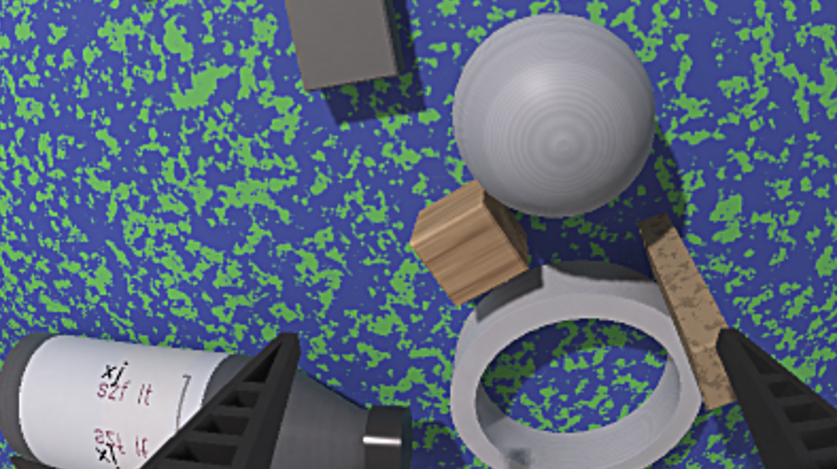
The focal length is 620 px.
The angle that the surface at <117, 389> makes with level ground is 62 degrees.
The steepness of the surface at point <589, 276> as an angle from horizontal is 90 degrees.
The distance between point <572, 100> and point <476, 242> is 6.3 centimetres.
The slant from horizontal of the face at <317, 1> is 0 degrees.
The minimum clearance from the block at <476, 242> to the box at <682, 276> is 3.9 centimetres.
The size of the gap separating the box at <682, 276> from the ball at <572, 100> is 2.7 centimetres.
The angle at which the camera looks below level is 63 degrees.
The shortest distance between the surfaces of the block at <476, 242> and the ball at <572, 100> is 0.6 centimetres.
